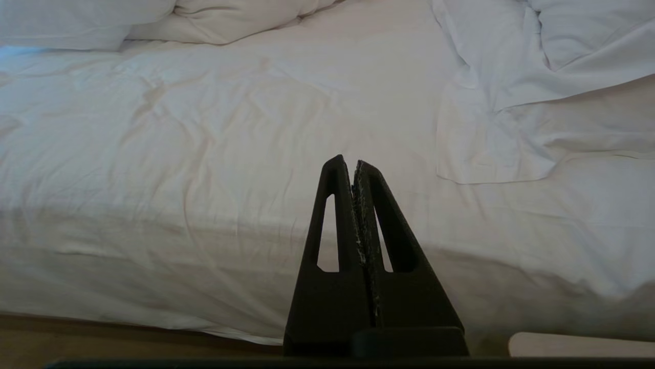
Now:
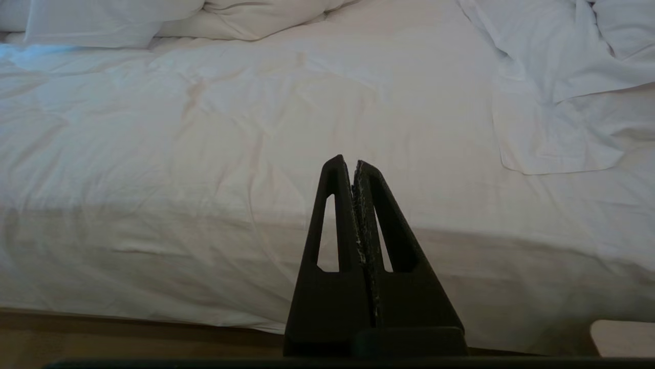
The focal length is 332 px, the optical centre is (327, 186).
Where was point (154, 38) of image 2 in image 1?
[125, 40]
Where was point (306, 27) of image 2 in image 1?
[276, 32]
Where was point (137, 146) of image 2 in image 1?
[84, 150]
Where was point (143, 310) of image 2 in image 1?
[93, 312]
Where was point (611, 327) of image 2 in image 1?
[531, 339]
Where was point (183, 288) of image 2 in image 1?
[128, 291]
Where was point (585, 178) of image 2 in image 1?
[516, 188]
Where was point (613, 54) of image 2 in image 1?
[548, 65]
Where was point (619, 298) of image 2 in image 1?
[547, 309]
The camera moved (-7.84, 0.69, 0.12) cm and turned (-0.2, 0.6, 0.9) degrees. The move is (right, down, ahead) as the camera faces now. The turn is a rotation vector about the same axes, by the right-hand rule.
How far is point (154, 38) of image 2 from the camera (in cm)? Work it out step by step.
Match in image 1: (125, 40)
Lens distortion: small
Corrected for the turn = (125, 40) rotated by (0.2, -0.6, -0.9) degrees = (118, 41)
Parallax in x = 118 − 154 = -36 px
Pixels from centre = 118 − 327 = -209 px
Depth = (focal length × move right − pixels from centre × move ahead) ÷ parallax = (332 × (-7.84) − (-209) × 0.12) ÷ (-36) = (-2602.88 − (-25.08)) ÷ (-36) = -2577.8 ÷ (-36) = 71.6 cm
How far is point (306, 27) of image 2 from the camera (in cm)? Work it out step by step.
Match in image 1: (276, 32)
Lens distortion: small
Corrected for the turn = (276, 32) rotated by (0.2, -0.6, -0.9) degrees = (270, 31)
Parallax in x = 270 − 306 = -36 px
Pixels from centre = 270 − 327 = -57 px
Depth = (focal length × move right − pixels from centre × move ahead) ÷ parallax = (332 × (-7.84) − (-57) × 0.12) ÷ (-36) = (-2602.88 − (-6.84)) ÷ (-36) = -2596.04 ÷ (-36) = 72.1 cm
